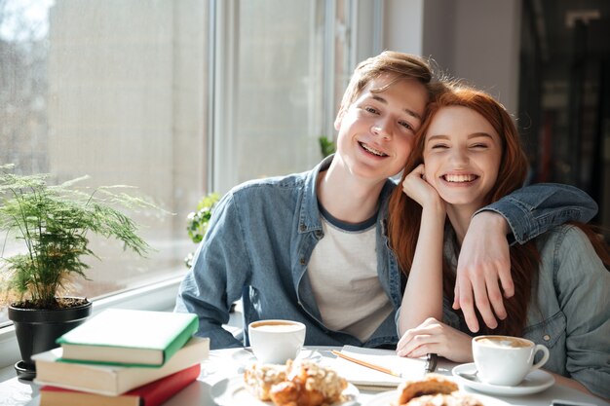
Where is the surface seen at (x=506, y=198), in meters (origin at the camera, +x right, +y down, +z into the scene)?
(0.43, -0.01, 1.44)

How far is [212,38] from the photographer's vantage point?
2301 mm

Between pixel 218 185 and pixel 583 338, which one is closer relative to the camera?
pixel 583 338

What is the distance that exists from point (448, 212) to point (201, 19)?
113 cm

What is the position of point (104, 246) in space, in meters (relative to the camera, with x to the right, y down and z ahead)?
(-0.53, 0.12, 1.77)

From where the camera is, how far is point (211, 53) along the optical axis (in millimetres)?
2299

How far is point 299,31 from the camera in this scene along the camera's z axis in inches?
118

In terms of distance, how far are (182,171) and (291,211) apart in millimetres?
626

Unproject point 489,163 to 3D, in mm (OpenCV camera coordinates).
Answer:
(416, -90, 1509)

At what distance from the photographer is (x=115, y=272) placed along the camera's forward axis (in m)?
1.83

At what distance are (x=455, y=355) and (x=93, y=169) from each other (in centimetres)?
103

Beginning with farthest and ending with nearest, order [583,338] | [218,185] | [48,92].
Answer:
[218,185] > [48,92] > [583,338]

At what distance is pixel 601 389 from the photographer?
1256 millimetres

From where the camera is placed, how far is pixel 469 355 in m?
1.28

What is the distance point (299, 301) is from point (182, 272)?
28.7 inches

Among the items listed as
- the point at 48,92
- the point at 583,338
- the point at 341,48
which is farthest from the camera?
the point at 341,48

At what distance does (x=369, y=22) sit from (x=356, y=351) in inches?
103

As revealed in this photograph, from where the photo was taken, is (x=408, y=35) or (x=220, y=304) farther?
(x=408, y=35)

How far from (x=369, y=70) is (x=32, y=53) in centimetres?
80

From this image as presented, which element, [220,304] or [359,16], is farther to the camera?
[359,16]

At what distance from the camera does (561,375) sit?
1.36 metres

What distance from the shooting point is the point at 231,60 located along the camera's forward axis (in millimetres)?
2318

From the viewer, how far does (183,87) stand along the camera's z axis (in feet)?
7.08
